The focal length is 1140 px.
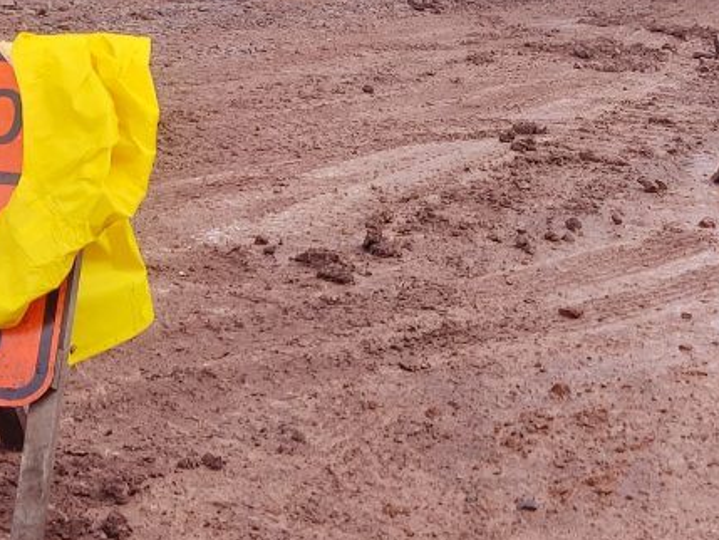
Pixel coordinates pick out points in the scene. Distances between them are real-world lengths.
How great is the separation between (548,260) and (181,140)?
255 centimetres

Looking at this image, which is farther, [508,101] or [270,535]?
[508,101]

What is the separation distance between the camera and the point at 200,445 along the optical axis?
3708 millimetres

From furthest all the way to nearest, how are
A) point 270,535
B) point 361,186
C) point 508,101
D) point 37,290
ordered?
point 508,101
point 361,186
point 270,535
point 37,290

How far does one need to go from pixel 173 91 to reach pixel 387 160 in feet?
6.50

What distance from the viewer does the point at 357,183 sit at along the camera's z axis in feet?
19.8

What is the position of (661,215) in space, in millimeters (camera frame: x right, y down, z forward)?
(1530, -274, 5611)

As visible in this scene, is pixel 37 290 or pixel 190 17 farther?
pixel 190 17

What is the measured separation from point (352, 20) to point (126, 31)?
2148 millimetres

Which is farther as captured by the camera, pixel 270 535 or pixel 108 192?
pixel 270 535

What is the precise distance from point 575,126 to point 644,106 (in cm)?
83

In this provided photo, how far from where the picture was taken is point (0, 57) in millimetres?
2711

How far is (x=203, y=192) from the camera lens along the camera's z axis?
233 inches

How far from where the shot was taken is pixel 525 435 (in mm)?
3750

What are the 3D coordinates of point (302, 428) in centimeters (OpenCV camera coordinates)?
(-17, 51, 381)

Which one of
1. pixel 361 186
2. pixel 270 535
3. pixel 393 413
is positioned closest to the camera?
pixel 270 535

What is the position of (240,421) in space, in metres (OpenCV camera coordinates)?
(-0.37, 0.49, 3.85)

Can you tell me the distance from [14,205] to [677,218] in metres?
3.75

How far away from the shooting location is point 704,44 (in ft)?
32.2

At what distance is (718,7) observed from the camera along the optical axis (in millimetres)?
11739

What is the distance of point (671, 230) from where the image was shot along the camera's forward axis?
5.42m

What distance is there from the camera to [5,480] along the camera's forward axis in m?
3.47

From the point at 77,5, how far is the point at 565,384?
7638 mm
